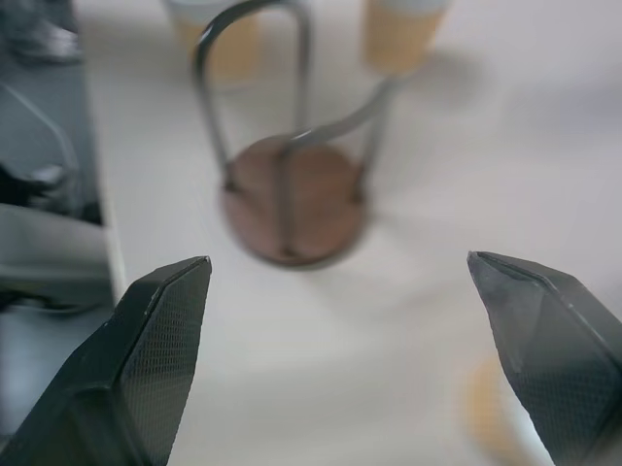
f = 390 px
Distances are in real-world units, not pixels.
The point at (308, 295) and the point at (507, 363) sit about 16 centimetres from each other.
The estimated depth of the point at (143, 359) from the camera is 6 centimetres.
From the lens, the point at (575, 337) is about 6 centimetres away.
The segment joining the point at (491, 298) and the point at (118, 331) has a length of 8 centimetres.
Straight-line distance, the point at (143, 359) to the point at (537, 405): 7 centimetres.
Along the camera's viewing axis, the point at (491, 298) is 9 centimetres out.
